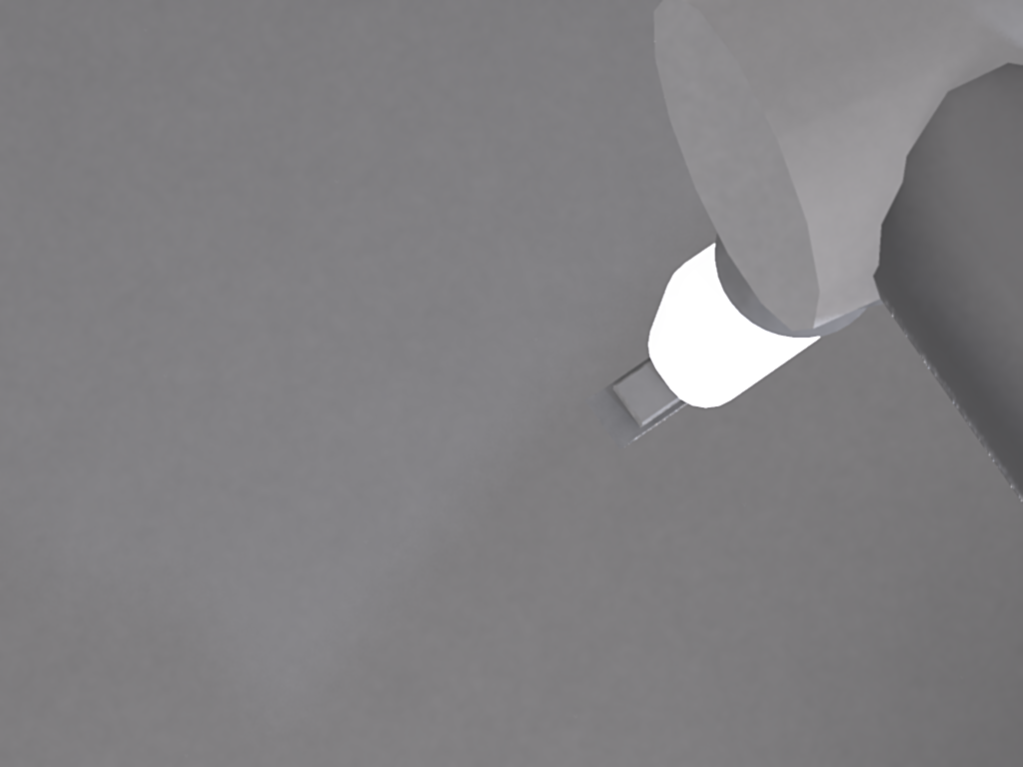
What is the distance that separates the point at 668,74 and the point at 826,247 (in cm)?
5.6

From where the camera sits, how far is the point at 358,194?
1502 millimetres

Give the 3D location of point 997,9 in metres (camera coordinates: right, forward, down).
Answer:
(0.076, 0.261, -0.058)

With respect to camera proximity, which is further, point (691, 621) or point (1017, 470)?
point (691, 621)

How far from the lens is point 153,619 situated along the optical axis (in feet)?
4.663

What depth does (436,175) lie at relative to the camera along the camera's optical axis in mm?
1505

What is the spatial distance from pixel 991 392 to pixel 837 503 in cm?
121.2

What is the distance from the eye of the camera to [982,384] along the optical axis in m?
0.251

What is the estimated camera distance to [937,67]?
0.850ft

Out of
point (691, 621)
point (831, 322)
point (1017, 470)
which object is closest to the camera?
point (1017, 470)

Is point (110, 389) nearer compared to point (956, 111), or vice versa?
point (956, 111)

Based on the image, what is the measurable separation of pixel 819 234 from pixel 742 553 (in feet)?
3.904

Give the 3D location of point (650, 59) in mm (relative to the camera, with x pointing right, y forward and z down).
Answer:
(128, 1528, -297)

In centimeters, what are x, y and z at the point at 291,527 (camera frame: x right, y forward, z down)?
(-19.0, 143.8, 12.4)

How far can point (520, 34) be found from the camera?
5.033ft

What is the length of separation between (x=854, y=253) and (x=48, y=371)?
128.7 cm

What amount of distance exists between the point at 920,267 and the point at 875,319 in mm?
1243

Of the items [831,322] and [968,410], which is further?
[831,322]

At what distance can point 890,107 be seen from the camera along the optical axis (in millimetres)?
259

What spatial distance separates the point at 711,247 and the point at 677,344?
0.083ft

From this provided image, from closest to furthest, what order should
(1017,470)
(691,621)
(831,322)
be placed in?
(1017,470) < (831,322) < (691,621)

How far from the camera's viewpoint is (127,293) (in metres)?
1.483

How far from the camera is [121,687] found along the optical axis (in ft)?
4.623
